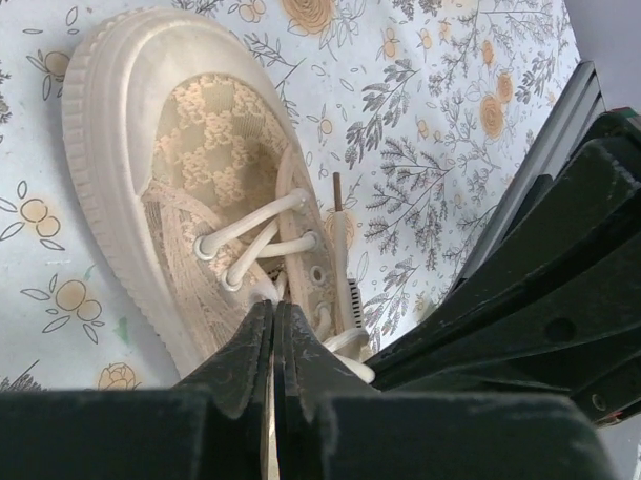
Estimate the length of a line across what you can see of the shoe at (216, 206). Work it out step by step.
Actual size ≈ 9.3 cm
Edges: (100, 248), (307, 174)
Apparent size = √((307 − 100)² + (248 − 174)²) = 220 px
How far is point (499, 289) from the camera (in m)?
0.149
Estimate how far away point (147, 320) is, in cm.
20.6
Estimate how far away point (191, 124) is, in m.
0.171
